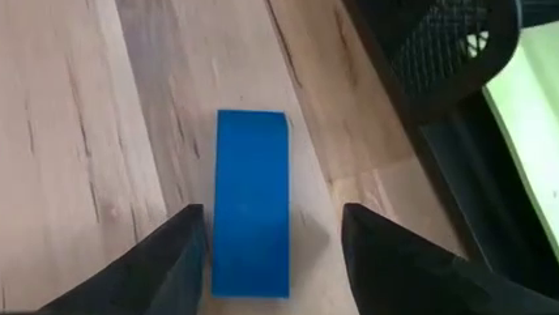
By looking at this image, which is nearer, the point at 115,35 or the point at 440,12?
the point at 440,12

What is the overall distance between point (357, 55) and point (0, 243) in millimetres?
113

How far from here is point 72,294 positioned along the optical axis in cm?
6.0

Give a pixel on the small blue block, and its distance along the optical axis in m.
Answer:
[251, 201], 0.106 m

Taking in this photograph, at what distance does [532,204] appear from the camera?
12.3 centimetres

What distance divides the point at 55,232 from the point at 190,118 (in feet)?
0.15

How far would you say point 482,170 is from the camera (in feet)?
0.40

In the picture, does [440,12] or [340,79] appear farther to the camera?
[340,79]

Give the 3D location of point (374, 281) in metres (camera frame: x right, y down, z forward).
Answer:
(0.019, 0.025, 0.089)

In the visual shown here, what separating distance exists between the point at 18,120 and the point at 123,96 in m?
0.03

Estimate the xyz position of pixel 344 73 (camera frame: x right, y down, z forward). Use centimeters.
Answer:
(1.9, -2.5, 12.9)

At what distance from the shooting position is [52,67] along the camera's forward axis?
0.383 ft

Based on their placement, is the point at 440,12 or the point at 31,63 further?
the point at 31,63

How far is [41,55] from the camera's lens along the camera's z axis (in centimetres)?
11.7

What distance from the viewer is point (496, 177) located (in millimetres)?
123

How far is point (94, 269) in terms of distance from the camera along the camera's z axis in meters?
0.11

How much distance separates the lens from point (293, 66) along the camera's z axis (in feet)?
0.42

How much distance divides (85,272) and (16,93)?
55 mm
